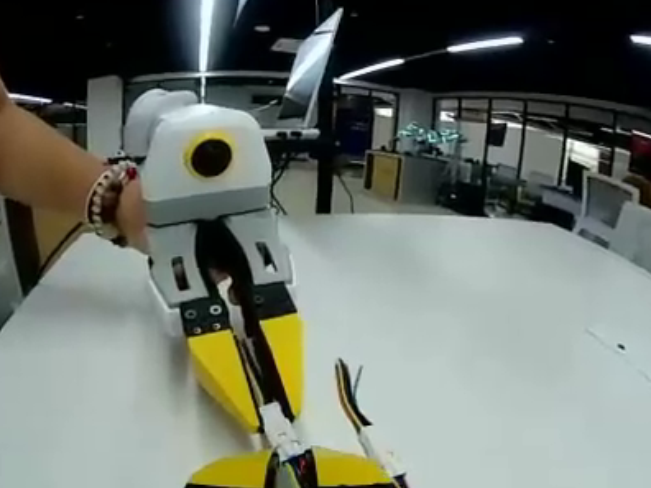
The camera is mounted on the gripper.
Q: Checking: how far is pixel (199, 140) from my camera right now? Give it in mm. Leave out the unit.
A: 169
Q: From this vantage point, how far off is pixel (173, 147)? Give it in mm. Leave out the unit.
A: 169
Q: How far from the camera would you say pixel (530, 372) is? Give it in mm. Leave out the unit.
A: 224
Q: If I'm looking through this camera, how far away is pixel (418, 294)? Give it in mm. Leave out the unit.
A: 340
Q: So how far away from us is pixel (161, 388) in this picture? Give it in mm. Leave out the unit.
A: 180
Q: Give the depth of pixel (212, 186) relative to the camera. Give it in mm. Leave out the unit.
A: 185
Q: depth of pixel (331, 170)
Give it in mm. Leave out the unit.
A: 790
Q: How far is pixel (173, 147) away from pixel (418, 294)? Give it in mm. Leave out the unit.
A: 265
